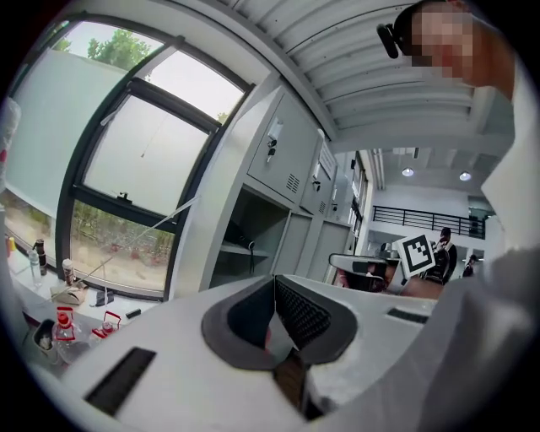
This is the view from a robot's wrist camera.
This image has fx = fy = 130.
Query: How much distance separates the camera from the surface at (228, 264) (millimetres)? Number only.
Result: 762
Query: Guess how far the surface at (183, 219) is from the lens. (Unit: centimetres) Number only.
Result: 80.2
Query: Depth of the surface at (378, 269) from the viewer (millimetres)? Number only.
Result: 176
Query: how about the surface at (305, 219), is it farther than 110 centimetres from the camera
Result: No.
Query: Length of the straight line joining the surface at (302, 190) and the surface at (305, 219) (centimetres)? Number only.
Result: 14.7
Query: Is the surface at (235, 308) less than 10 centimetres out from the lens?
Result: Yes.
